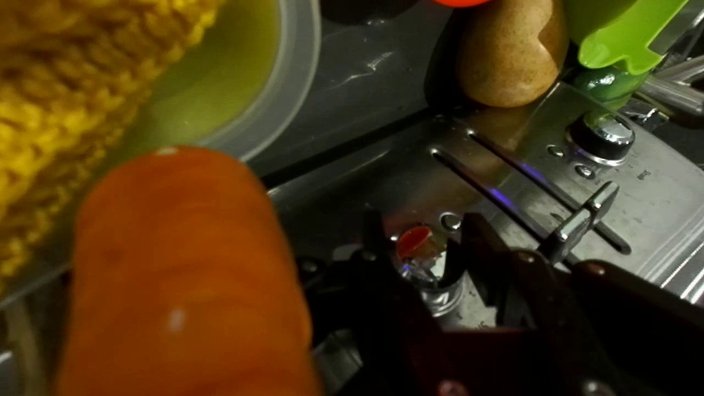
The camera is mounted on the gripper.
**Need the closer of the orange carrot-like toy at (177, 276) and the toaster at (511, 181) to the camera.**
The orange carrot-like toy

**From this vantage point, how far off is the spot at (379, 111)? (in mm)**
252 mm

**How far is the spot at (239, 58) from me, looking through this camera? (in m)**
0.11 m

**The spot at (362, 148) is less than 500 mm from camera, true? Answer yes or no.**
Yes

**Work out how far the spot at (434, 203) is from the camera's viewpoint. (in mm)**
193 mm

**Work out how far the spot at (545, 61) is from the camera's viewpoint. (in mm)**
226 mm

